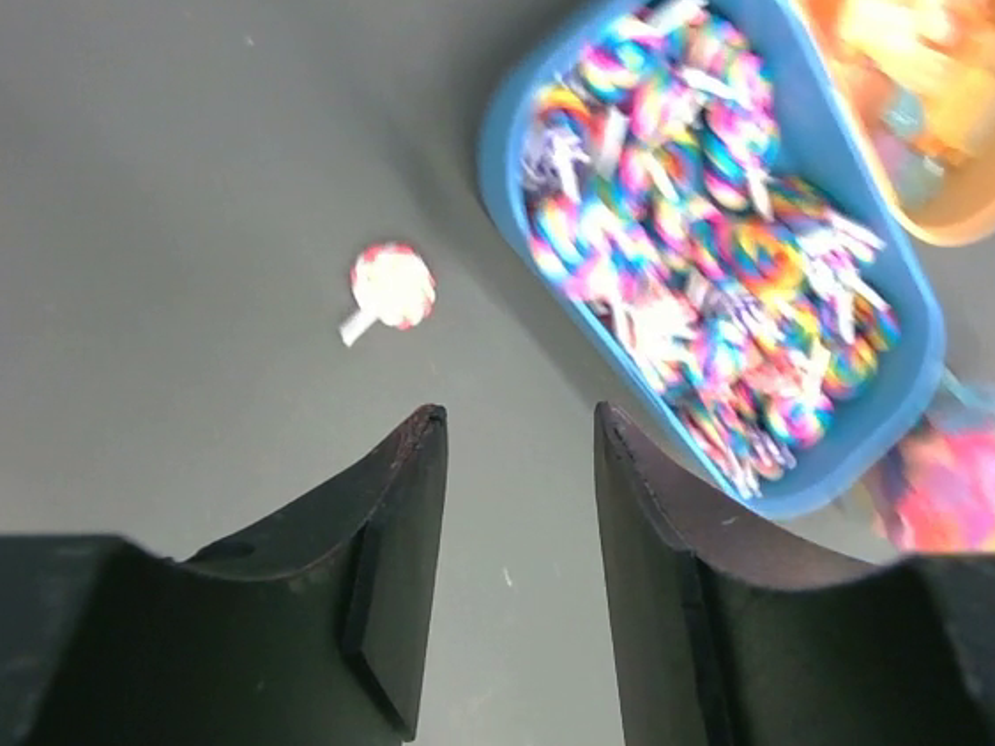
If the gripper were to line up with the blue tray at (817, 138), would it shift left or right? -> right
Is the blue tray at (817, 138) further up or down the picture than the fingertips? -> up
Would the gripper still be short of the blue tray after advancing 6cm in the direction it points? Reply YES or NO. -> YES
